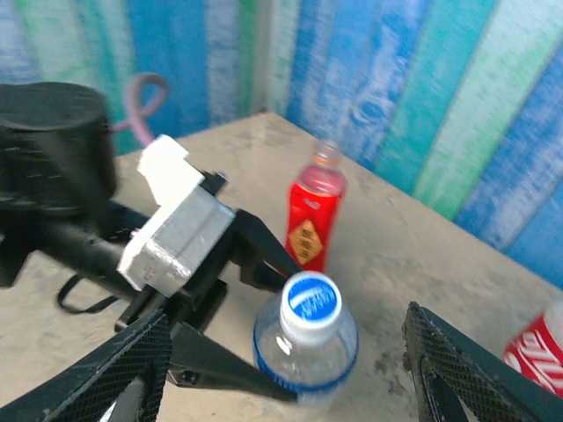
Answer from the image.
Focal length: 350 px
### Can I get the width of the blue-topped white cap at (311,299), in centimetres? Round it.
Around 3cm.

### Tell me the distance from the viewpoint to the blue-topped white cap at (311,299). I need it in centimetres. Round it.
Around 17cm.

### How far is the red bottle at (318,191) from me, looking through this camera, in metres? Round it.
Around 0.37m.

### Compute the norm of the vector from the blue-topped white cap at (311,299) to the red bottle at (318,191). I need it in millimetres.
Around 208mm.

